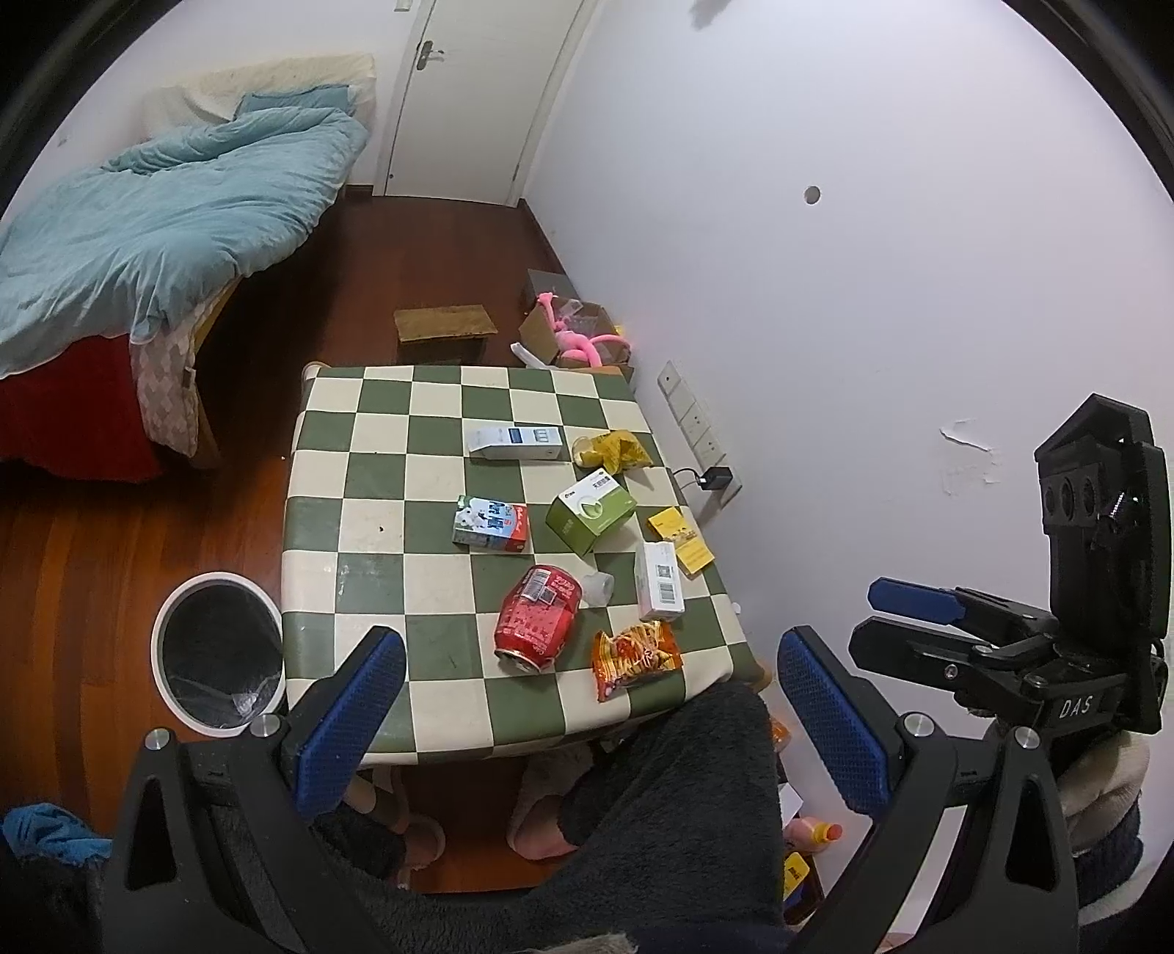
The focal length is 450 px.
milk carton (x, y) - (490, 523)
the soda can width (real) - 8 cm
the white-rimmed bin observed depth - 57 cm
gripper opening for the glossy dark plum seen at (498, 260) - no glossy dark plum in this image
